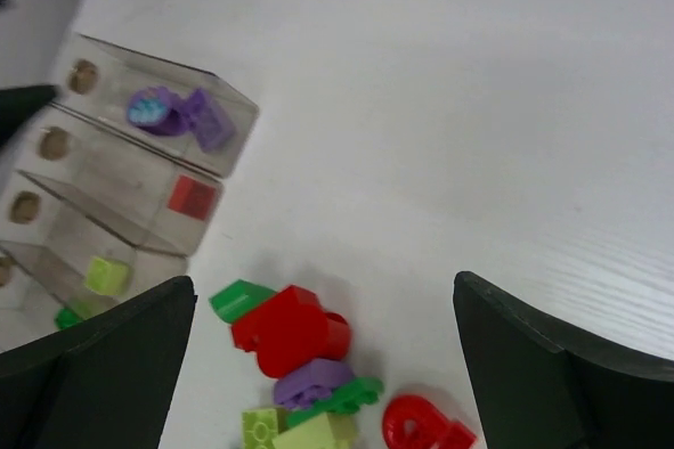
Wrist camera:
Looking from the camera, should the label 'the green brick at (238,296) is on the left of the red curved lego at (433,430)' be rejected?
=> No
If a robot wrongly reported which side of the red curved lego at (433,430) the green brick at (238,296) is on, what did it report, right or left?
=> Right
